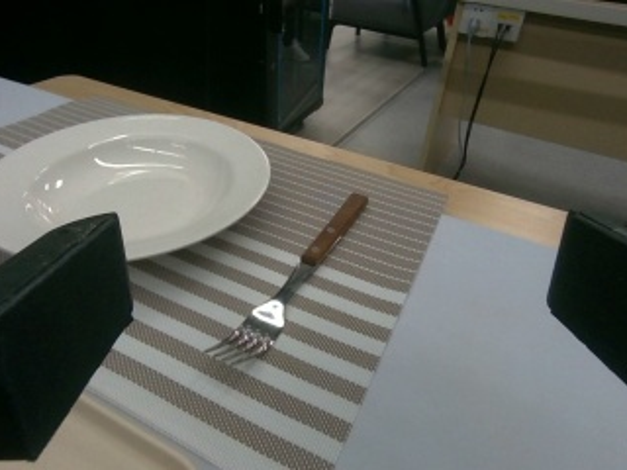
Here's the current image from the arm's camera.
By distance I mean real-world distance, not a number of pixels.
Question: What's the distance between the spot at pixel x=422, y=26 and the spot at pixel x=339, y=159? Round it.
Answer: The straight-line distance between the spot at pixel x=422, y=26 and the spot at pixel x=339, y=159 is 112 in.

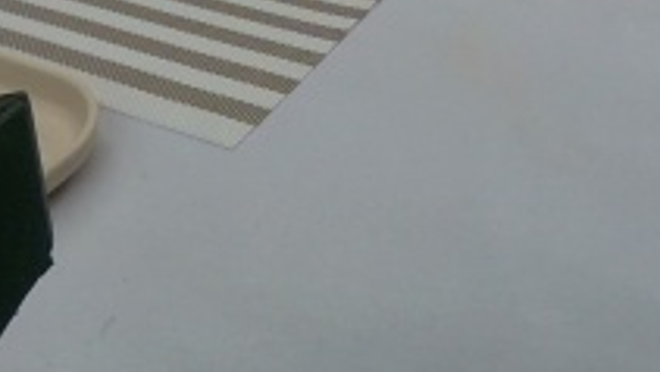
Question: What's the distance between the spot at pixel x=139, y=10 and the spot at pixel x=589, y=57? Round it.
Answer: The straight-line distance between the spot at pixel x=139, y=10 and the spot at pixel x=589, y=57 is 8 in.

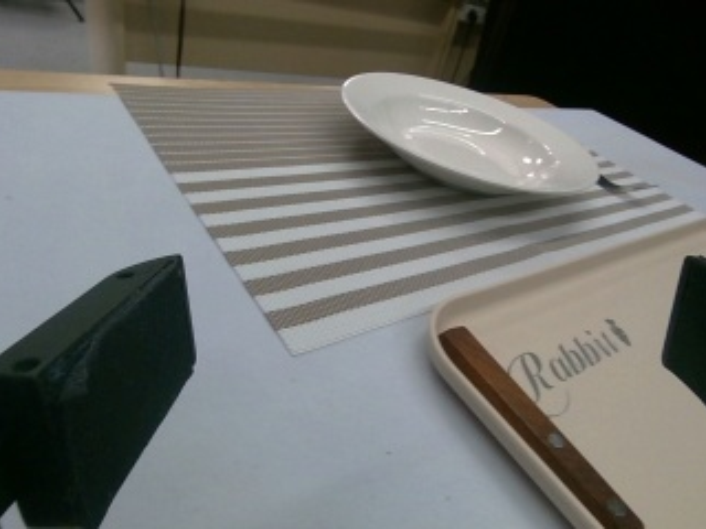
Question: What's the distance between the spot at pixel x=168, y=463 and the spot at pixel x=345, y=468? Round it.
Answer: The straight-line distance between the spot at pixel x=168, y=463 and the spot at pixel x=345, y=468 is 2 in.

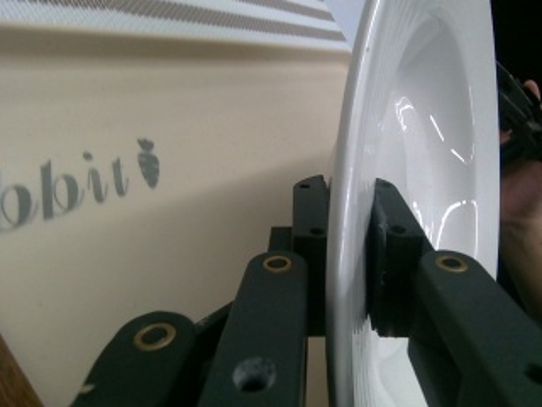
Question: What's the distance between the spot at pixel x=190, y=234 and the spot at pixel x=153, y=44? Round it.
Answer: The straight-line distance between the spot at pixel x=190, y=234 and the spot at pixel x=153, y=44 is 3 in.

